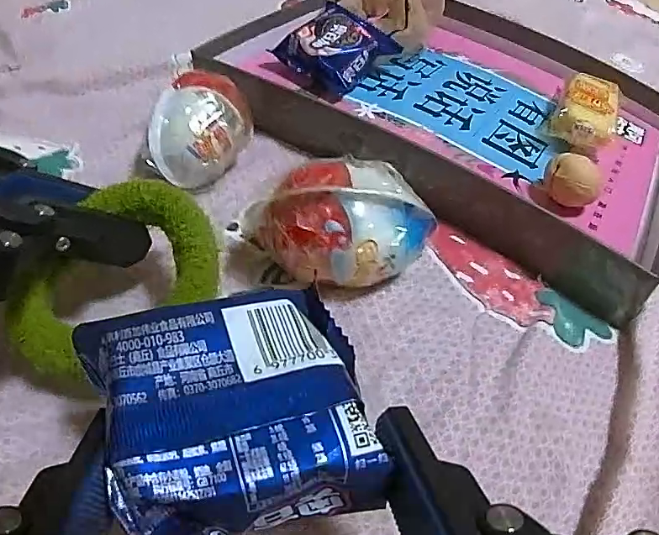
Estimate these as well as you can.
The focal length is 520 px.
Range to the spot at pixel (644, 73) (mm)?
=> The depth is 405 mm.
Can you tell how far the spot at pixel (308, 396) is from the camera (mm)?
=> Somewhere near 104 mm.
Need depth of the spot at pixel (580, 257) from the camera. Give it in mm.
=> Its depth is about 222 mm.
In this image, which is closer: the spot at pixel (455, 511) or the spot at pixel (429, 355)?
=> The closer one is the spot at pixel (455, 511).
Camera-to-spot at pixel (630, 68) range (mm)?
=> Its depth is about 409 mm.
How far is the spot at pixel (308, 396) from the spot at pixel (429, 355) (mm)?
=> I'd say 100 mm.
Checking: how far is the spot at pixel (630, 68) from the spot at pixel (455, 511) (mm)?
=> roughly 486 mm
